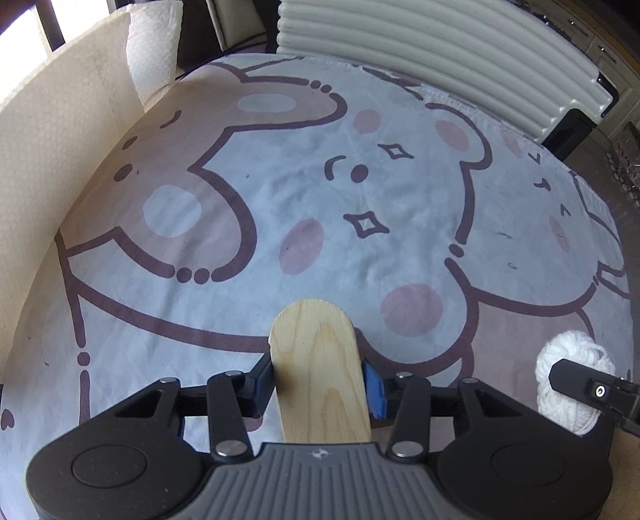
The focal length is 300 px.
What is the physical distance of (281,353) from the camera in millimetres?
137

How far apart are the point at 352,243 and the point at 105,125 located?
0.305 meters

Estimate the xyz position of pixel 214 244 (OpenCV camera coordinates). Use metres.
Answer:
(-0.081, -0.035, 0.219)

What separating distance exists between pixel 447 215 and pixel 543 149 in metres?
0.253

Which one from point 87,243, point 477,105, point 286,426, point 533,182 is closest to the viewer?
point 286,426

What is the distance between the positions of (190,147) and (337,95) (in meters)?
0.178

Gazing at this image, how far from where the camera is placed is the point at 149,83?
27.6cm

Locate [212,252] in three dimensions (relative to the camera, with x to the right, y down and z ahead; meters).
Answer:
(-0.081, -0.029, 0.216)

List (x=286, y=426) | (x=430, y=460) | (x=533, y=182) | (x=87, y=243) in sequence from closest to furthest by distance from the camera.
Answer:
(x=430, y=460), (x=286, y=426), (x=87, y=243), (x=533, y=182)

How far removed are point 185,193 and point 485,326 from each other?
27.8 centimetres

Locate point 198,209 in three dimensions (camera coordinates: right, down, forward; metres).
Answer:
(-0.101, -0.067, 0.228)

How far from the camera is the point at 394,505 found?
43 millimetres

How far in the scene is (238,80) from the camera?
0.979ft

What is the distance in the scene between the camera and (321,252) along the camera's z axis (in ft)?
0.730

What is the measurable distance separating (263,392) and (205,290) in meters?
0.118

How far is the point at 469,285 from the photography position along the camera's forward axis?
0.740 ft

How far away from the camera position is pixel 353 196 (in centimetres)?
24.4

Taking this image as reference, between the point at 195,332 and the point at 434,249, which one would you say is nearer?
the point at 195,332

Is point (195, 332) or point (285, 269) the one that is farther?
point (285, 269)

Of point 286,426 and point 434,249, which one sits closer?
point 286,426

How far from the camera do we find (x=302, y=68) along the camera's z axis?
307 mm

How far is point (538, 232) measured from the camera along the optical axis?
259mm

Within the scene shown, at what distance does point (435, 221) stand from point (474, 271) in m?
0.056
